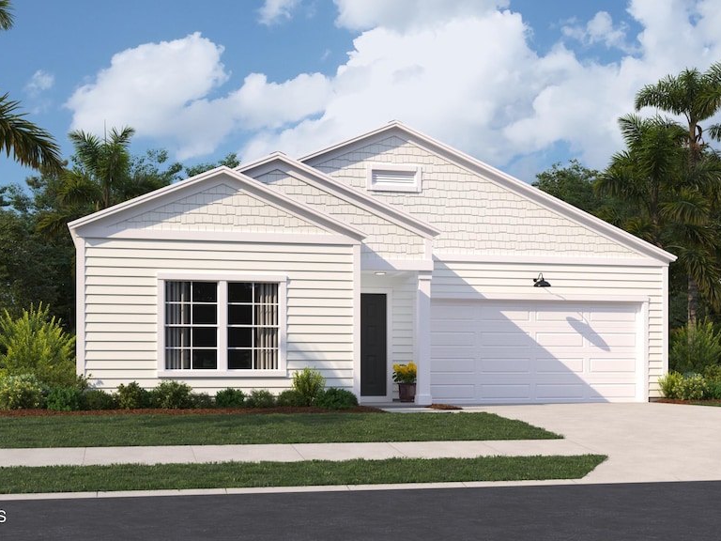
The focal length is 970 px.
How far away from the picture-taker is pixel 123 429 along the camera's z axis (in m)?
14.8

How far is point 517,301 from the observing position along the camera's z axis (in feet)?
72.5

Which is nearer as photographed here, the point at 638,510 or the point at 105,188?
the point at 638,510

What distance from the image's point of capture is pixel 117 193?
36.0 metres

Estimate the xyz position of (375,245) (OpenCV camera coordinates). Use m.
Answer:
(0.33, -0.52, 20.22)

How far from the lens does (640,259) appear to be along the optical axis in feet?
74.6

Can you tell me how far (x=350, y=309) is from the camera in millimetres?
19050

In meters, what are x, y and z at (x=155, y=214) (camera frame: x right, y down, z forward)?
(-3.92, -1.07, 18.48)

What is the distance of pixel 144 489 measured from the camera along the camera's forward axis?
9909mm

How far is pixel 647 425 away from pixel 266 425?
6.58 meters

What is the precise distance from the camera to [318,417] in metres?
16.7

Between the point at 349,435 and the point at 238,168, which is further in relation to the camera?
the point at 238,168

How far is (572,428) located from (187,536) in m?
9.50

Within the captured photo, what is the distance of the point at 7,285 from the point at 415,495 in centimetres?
3414

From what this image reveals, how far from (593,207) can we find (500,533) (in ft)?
143

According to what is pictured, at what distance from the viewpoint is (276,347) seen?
18.7 meters

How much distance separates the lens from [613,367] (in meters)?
22.6

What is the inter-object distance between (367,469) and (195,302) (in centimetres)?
805

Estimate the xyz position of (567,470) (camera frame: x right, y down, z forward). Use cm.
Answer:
(244, 235, 1136)

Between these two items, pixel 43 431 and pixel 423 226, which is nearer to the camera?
pixel 43 431

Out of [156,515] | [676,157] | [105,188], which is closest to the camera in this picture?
[156,515]

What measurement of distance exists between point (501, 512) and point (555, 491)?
4.64 ft

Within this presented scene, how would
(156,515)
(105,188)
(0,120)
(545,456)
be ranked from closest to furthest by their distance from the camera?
(156,515), (545,456), (0,120), (105,188)
